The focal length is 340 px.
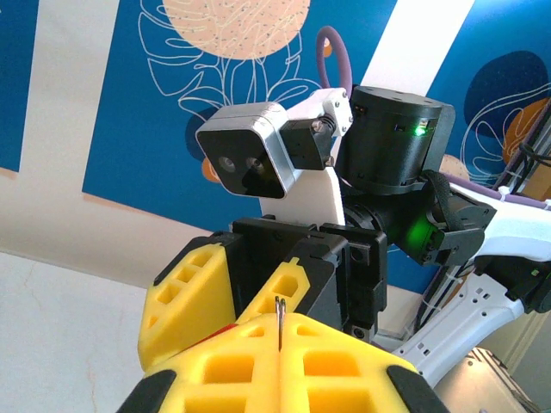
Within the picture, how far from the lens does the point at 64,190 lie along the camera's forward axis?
2.078 ft

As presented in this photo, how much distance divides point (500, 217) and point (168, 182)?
53.4 centimetres

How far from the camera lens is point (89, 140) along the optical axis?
60.3cm

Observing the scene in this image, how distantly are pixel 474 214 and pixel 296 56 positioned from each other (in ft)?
1.408

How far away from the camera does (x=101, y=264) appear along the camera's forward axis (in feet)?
2.288

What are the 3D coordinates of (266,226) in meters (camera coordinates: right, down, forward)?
(-0.005, 0.011, 0.181)

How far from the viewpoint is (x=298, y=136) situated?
0.494 feet

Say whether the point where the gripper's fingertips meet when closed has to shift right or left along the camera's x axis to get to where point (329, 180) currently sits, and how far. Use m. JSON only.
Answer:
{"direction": "right", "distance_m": 0.026}

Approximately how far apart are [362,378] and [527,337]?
218.6 cm

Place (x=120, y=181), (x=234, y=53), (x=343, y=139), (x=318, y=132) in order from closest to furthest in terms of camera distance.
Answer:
(x=318, y=132) → (x=343, y=139) → (x=234, y=53) → (x=120, y=181)

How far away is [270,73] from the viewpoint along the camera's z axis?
586 millimetres

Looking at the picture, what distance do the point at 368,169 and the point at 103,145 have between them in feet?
1.793

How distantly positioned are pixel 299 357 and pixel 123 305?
61.2 cm

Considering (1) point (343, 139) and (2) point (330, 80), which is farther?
(2) point (330, 80)

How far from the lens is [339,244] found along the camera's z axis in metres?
0.152

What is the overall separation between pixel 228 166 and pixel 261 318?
0.335ft

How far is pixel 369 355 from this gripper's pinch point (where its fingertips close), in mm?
31

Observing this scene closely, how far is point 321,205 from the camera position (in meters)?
0.187

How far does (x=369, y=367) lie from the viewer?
6.4 cm

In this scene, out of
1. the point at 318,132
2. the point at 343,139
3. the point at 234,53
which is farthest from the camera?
the point at 234,53

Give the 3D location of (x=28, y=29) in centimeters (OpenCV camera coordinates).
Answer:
(-39.1, -27.9, 53.1)

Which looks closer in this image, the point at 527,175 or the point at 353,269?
the point at 353,269

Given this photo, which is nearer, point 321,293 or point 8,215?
point 321,293

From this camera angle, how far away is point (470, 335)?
422mm

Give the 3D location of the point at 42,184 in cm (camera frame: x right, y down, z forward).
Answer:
(-43.6, -4.0, 62.6)

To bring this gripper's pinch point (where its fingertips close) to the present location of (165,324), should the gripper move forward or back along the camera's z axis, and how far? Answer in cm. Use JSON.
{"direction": "forward", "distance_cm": 4.8}

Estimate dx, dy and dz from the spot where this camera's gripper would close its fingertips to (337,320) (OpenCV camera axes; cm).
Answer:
(2.5, 1.5, 5.2)
